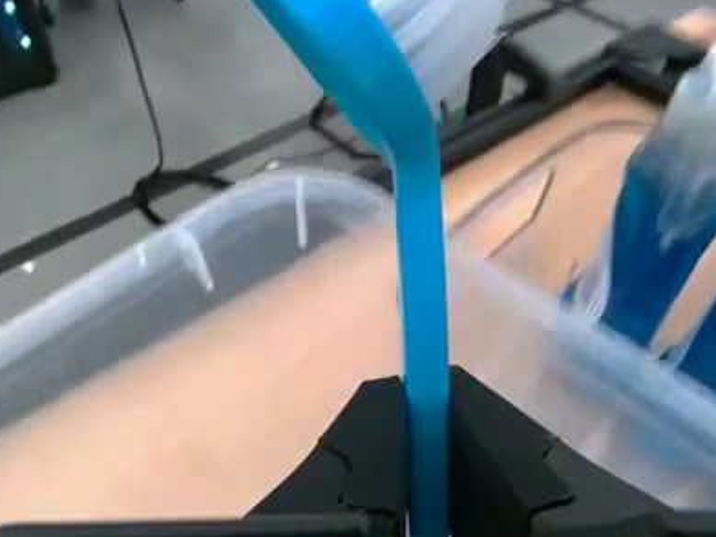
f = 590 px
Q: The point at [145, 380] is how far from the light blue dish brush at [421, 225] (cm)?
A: It comes to 25.4 centimetres.
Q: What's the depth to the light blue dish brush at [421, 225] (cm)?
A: Close to 9.3 centimetres.
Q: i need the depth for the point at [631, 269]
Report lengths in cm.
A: Roughly 23.4 centimetres.
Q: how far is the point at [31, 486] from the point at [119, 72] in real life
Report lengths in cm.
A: About 223.9 centimetres apart.
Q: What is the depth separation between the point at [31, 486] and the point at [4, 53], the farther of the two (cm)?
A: By about 178.9 centimetres.
